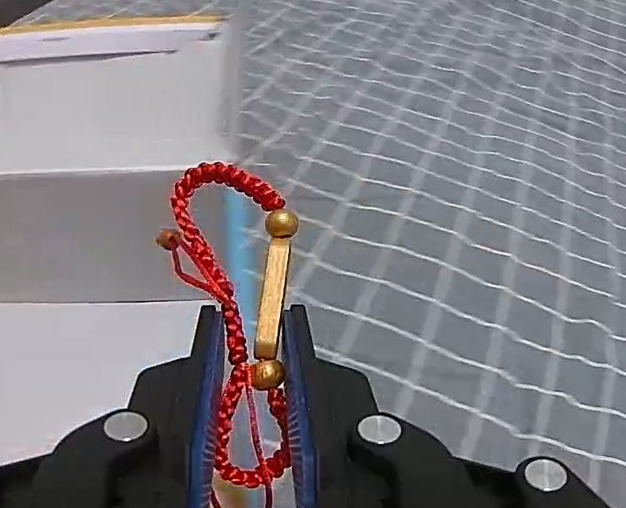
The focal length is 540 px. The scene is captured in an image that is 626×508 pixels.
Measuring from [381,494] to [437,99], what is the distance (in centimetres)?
58.2

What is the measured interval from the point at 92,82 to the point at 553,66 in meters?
0.602

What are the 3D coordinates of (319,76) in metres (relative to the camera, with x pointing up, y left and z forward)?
(0.205, -0.009, 0.608)

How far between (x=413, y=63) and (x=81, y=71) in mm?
401

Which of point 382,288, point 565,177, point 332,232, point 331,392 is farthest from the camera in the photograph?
point 565,177

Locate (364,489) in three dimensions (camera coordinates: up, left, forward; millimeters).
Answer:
(-33, -8, 72)

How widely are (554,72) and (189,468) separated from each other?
748 millimetres

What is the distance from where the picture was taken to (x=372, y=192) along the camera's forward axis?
466 mm

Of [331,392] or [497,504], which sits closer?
[497,504]

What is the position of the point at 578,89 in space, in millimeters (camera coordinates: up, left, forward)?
(212, -366, 649)

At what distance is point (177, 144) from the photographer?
1.633ft

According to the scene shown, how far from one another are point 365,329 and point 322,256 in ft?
0.237

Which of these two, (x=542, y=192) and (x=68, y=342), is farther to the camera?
(x=542, y=192)

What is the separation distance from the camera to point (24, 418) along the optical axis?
11.71 inches

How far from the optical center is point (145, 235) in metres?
0.319

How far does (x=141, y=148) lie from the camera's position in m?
0.489

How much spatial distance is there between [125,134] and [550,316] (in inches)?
16.14

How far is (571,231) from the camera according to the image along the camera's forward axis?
1.501 ft

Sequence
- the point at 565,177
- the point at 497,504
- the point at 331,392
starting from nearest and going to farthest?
the point at 497,504 → the point at 331,392 → the point at 565,177

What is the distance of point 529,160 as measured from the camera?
20.81 inches

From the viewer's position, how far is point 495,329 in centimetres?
37.6

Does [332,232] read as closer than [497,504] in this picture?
No

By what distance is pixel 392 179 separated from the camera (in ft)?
1.579
